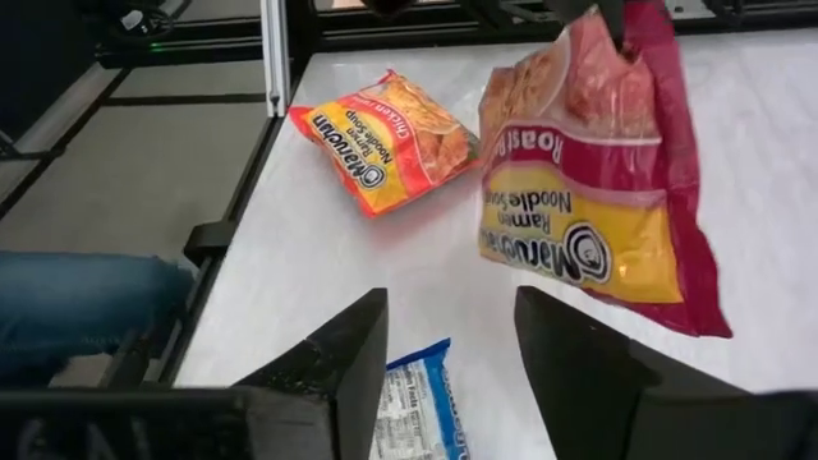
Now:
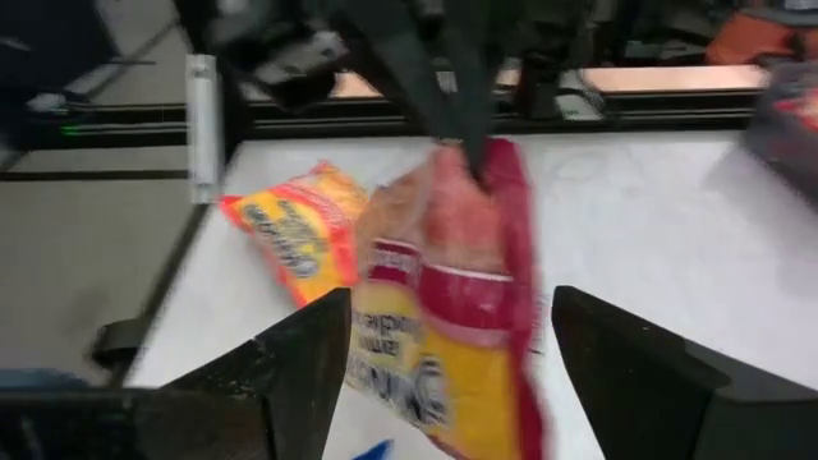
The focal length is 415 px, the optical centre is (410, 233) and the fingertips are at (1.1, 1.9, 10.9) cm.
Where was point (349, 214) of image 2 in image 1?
[414, 123]
